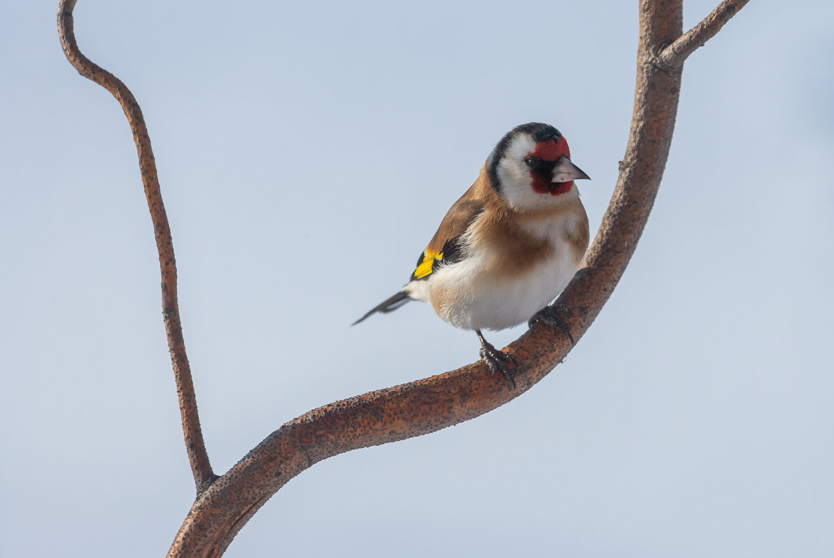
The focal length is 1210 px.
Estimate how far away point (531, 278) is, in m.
0.436
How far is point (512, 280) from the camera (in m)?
0.436
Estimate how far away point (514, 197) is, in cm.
44.6
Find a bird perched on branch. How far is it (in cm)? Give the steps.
Position in the image: (506, 243)
Opposite edges: (458, 325), (564, 138)
Apparent size = √((564 - 458)² + (325 - 138)²) = 215 px
True size ≈ 7.9 cm
Distance = focal length · true size / apparent size = 1210 · 7.9 / 215 = 44.5 cm
